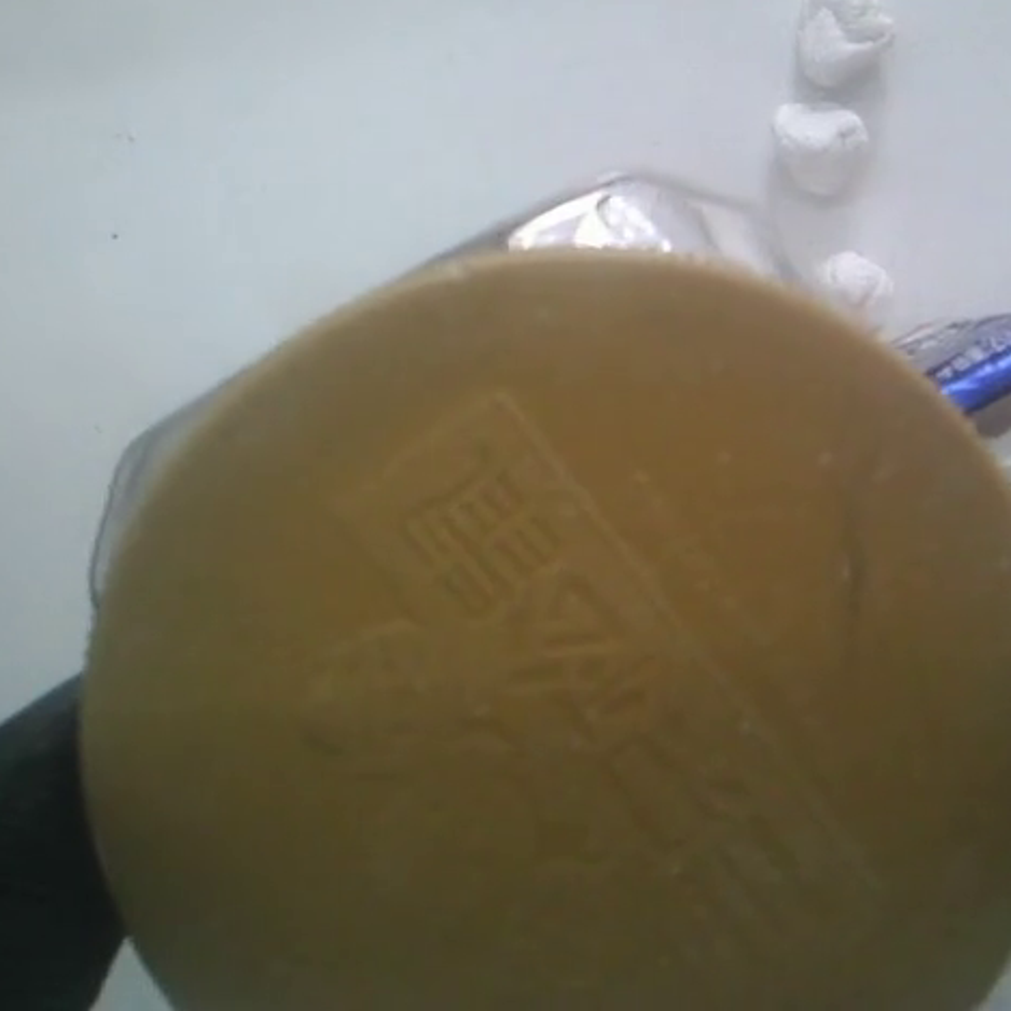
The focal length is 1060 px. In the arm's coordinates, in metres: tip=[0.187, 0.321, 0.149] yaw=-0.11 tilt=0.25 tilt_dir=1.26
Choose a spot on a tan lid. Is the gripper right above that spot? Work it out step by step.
Tan lid: pixel (578, 639)
Spot straight below the gripper: (528, 519)
Error right in the picture ≈ -0.003 m
Error up in the picture ≈ 0.023 m (measured parallel to the ground, though from here the point appears below the landing spot)
Picture right, in the arm's axes = (cos(yaw), sin(yaw)) = (cos(-0.11), sin(-0.11)) = (0.994, -0.110)
Picture up, in the arm's axes = (-sin(yaw), cos(yaw)) = (0.110, 0.994)
Move = error right × picture right + error up × picture up = -0.003 × (0.994, -0.110) + 0.023 × (0.110, 0.994) = (0.000, 0.023) m
Goal = tip + move = (0.187, 0.321) + (0.000, 0.023) = (0.187, 0.344) m
Length of the move = √(0.000² + 0.023²) = 0.023 m
Lined up (within 0.02 m)? 0.023 ≥ 0.02, so no
